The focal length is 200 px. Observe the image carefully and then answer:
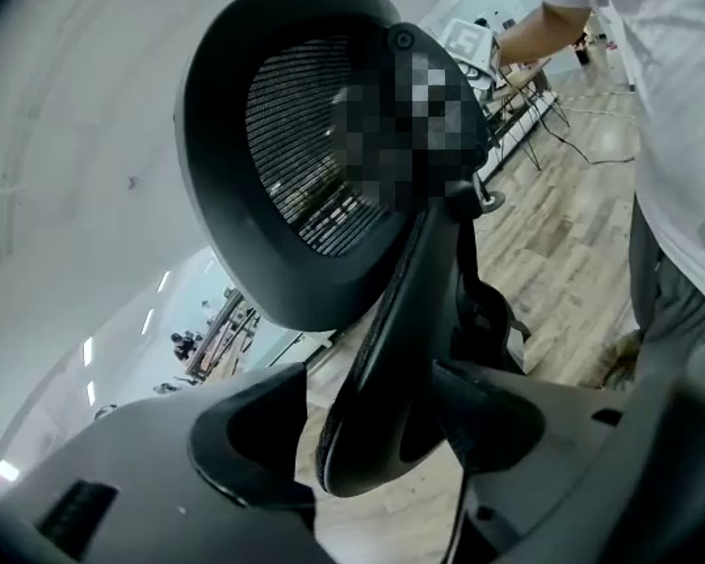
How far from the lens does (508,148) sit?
1.88 meters

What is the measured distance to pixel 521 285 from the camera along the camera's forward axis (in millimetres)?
1111

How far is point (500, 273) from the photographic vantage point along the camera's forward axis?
129.7 centimetres

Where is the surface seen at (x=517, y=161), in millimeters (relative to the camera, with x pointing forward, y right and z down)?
(1749, 2059, -1499)

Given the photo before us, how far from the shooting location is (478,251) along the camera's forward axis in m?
1.59

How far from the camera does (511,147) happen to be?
1.86m

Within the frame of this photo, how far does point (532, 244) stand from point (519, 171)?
4.094 feet

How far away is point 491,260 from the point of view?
142.8 centimetres

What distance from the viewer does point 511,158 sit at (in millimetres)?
1881

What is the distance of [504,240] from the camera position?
1.41m

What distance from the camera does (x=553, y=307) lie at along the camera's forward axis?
0.87m

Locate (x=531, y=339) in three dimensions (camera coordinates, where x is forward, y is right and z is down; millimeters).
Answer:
(901, 1047, 360)

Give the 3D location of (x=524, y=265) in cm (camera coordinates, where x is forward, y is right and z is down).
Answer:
(116.2, 126.5, -10.5)
